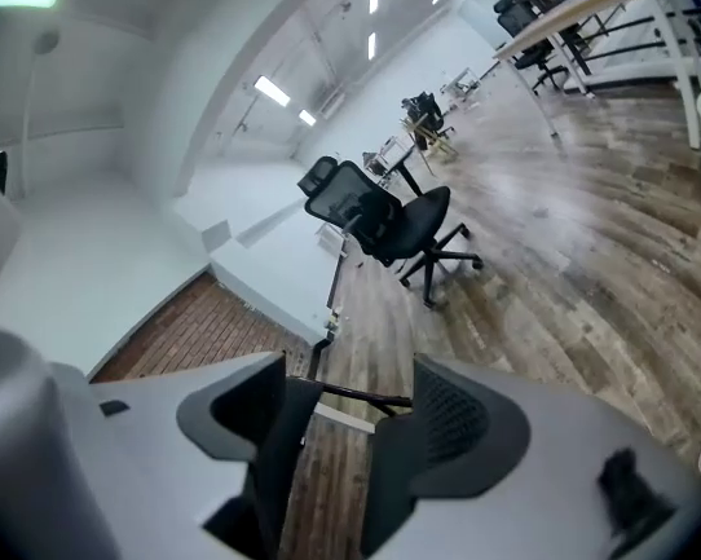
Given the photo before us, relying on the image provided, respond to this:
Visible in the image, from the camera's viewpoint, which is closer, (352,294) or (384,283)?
(384,283)

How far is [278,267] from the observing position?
2.485 metres

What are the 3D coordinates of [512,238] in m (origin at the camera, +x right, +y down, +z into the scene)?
(0.958, -0.223, 0.951)

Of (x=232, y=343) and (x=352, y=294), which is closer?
(x=232, y=343)

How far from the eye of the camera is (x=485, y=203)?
1.314 m

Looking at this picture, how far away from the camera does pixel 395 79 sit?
3737 millimetres

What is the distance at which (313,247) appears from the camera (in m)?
3.486

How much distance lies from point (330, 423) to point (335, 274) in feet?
7.989

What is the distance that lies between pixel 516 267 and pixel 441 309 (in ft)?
1.608

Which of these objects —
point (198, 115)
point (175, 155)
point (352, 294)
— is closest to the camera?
point (198, 115)

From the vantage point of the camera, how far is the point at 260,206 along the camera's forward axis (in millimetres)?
2810

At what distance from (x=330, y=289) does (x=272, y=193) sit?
218.6 centimetres

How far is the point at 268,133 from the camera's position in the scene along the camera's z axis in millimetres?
3819

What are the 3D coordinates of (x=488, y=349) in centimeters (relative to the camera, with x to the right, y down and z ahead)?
(61.4, 32.5, 76.7)

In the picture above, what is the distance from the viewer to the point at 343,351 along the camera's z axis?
1739 mm

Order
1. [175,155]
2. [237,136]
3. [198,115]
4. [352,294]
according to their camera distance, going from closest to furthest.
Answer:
[198,115]
[175,155]
[352,294]
[237,136]

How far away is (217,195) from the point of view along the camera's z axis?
2.206 metres

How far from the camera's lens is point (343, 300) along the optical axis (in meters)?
2.518

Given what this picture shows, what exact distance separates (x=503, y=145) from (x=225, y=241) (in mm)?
3092

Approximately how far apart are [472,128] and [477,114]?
0.720 meters

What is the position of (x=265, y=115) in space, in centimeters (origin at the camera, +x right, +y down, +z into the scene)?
(-184.2, -351.0, 318.9)

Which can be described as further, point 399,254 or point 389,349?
point 389,349

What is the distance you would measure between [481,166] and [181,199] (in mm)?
3072
